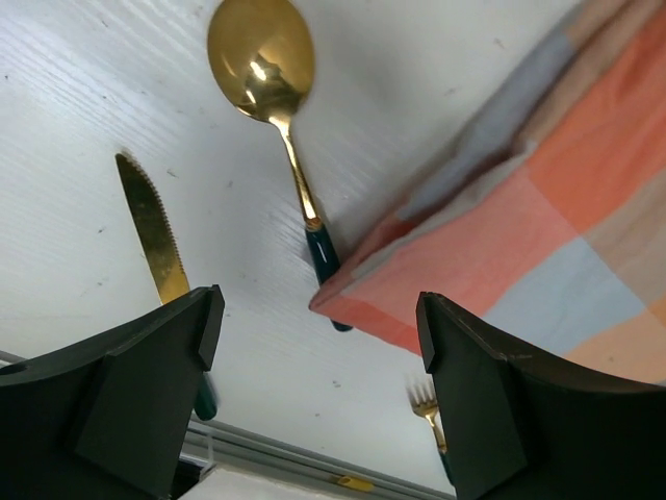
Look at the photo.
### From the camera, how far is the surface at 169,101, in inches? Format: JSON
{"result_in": 6.6}

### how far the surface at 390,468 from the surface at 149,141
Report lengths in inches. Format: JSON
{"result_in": 14.2}

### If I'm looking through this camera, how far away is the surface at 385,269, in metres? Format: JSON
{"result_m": 0.203}

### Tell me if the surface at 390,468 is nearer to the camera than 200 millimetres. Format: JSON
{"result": false}

